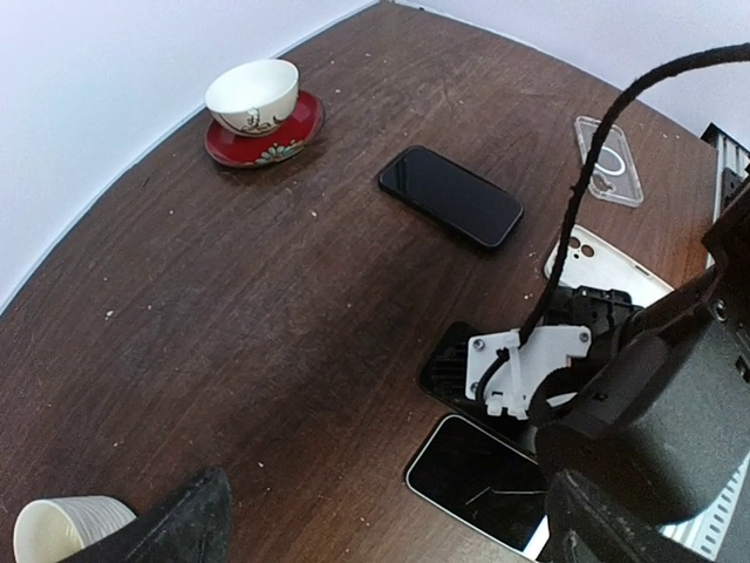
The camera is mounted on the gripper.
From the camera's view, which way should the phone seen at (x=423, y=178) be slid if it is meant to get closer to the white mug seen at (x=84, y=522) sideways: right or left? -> Left.
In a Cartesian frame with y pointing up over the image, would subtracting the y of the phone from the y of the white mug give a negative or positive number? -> Negative.
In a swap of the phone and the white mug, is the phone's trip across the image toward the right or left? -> Left.
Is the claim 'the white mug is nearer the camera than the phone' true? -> Yes.
